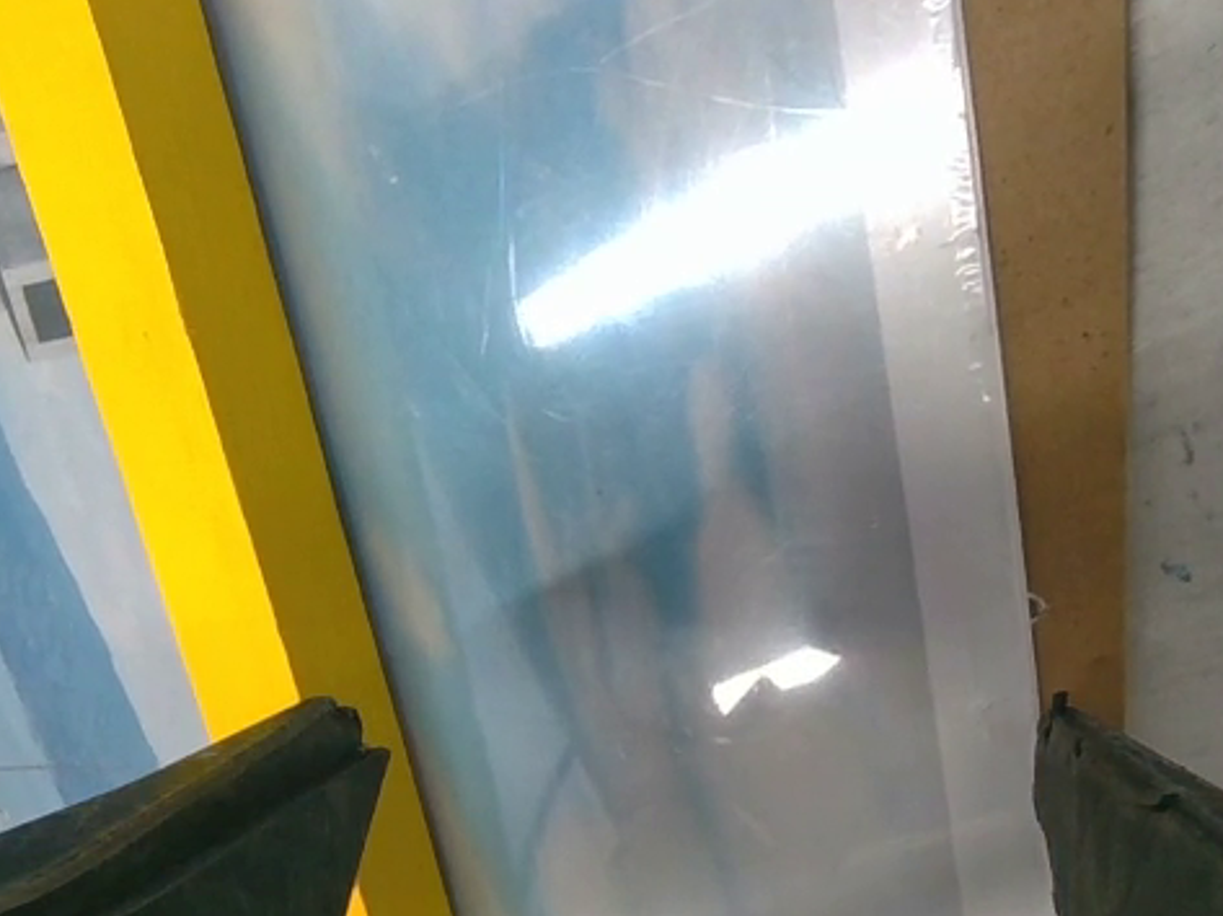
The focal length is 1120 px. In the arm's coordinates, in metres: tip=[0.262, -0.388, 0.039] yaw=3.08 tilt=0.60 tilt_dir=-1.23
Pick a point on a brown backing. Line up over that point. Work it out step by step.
Brown backing: at (1048, 94)
Where the gripper would land: (736, 667)
Offset right in the picture ≈ 0.038 m
Offset up in the picture ≈ 0.078 m
Picture right, in the arm's axes = (cos(yaw), sin(yaw)) = (cos(3.08), sin(3.08)) = (-0.998, 0.062)
Picture up, in the arm's axes = (-sin(yaw), cos(yaw)) = (-0.062, -0.998)
Move = offset right · picture right + offset up · picture up = 0.038 · (-0.998, 0.062) + 0.078 · (-0.062, -0.998) = (-0.043, -0.075) m
New position = tip + move = (0.262, -0.388) + (-0.043, -0.075) = (0.219, -0.463) m
Distance to move = √((-0.043)² + (-0.075)²) = 0.086 m
Lined up before moving (within 0.02 m)? 0.086 ≥ 0.02, so no
